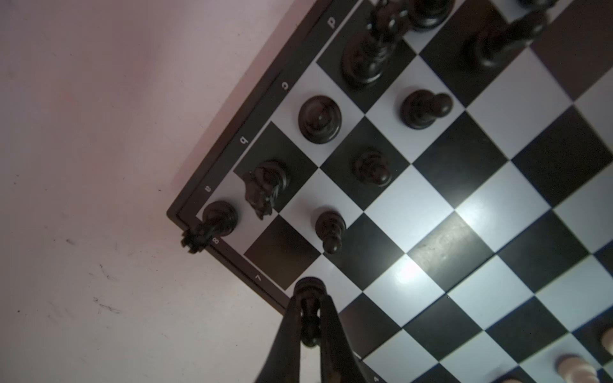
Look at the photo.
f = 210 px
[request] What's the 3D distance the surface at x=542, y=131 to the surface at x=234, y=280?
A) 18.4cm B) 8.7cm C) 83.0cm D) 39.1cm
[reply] A)
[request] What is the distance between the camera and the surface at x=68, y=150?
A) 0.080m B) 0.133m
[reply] B)
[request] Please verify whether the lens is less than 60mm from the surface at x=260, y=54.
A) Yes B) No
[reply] B)
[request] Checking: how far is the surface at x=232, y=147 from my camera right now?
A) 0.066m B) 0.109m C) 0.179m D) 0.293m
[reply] B)
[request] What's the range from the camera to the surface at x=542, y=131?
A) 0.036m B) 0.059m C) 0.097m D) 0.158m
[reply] C)
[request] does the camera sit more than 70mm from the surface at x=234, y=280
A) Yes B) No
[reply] A)
